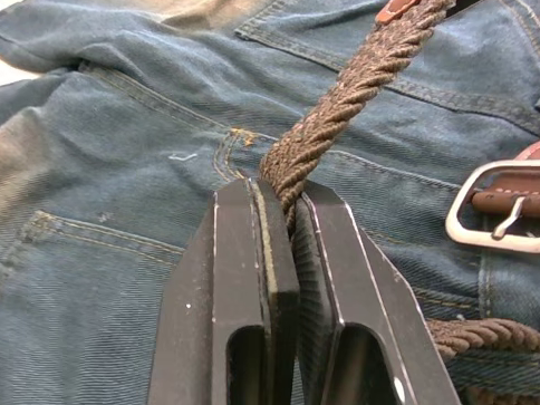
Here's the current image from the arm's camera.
distance pixel [276, 8] to the buckle @ [523, 205]: 24cm
distance pixel [395, 222] to pixel [262, 293]: 14cm
distance pixel [209, 61] to pixel [2, 325]: 19cm
